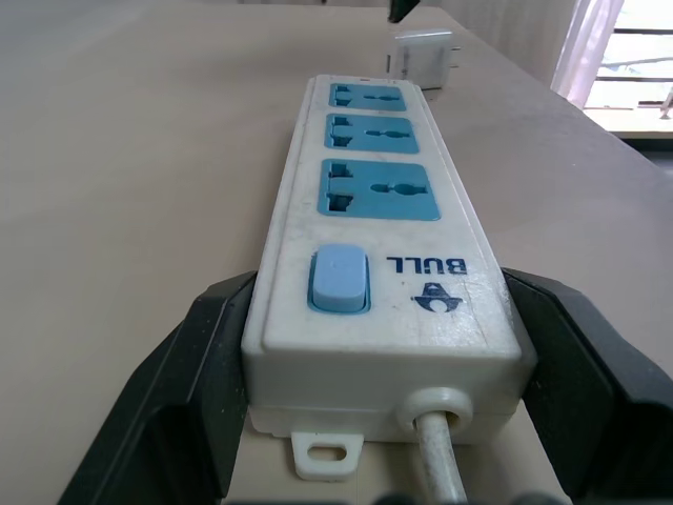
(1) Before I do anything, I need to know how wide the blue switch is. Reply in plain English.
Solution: To fit around the blue switch, the fingers should spread 1.2 centimeters.
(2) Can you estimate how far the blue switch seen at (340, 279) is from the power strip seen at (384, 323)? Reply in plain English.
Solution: The estimated distance from the blue switch seen at (340, 279) to the power strip seen at (384, 323) is 1.3 centimeters.
